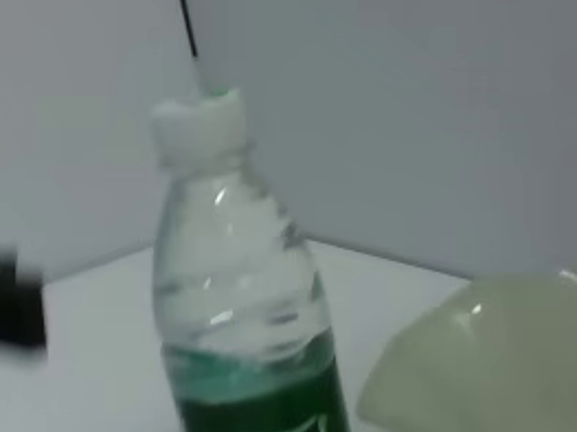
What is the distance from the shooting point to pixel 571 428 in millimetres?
544

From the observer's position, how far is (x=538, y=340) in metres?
0.561

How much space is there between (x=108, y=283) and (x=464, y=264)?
0.258 meters

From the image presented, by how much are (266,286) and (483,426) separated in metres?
0.141

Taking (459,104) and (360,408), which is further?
(459,104)

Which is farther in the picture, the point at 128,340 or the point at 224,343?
the point at 128,340

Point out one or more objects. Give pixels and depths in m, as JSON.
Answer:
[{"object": "plate", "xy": [527, 406], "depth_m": 0.548}, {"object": "bottle", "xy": [253, 382], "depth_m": 0.431}]

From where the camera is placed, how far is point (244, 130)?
434mm

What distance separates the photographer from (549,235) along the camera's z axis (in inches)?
27.19

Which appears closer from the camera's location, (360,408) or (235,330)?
(235,330)

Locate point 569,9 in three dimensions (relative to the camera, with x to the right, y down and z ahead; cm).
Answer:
(12.8, -9.4, 63.0)

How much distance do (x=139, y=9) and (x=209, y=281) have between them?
0.527 metres

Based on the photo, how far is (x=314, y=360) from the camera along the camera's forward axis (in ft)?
1.443

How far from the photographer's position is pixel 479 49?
0.691 m

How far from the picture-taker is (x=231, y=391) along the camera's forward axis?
43.2 centimetres

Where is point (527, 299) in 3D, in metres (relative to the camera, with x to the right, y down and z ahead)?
(0.100, 0.035, 0.567)

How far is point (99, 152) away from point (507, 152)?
1.113 feet

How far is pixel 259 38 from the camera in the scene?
87.0 centimetres
